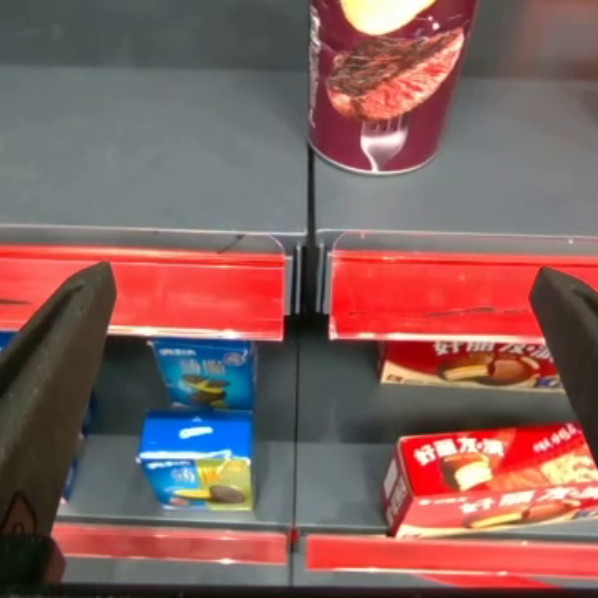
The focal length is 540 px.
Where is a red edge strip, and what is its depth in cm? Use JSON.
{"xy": [226, 547], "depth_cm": 53.1}
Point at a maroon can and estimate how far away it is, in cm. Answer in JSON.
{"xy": [384, 42], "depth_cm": 20.4}
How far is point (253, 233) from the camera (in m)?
0.234
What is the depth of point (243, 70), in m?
0.313
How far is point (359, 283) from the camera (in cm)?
23.7
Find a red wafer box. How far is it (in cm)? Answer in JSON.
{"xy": [477, 480], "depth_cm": 43.8}
